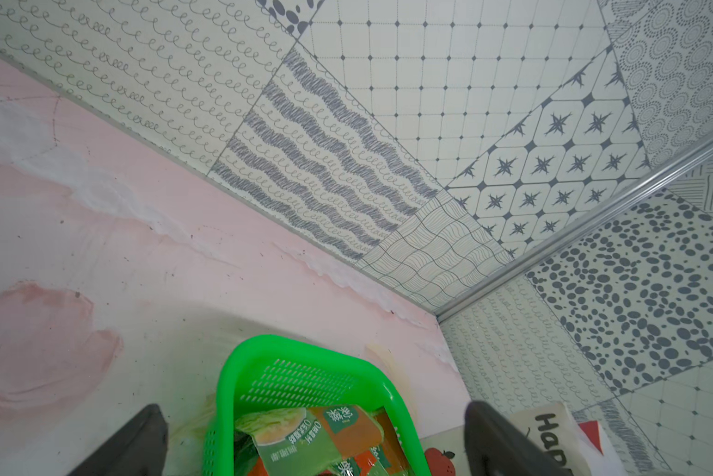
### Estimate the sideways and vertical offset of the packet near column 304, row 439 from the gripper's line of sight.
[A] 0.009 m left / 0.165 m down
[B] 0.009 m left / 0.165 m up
A

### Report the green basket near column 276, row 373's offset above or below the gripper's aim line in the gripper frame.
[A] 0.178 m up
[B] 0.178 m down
B

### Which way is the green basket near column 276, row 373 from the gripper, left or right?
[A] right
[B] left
B

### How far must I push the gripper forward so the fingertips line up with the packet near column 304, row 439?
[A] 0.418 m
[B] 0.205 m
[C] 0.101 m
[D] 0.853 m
C

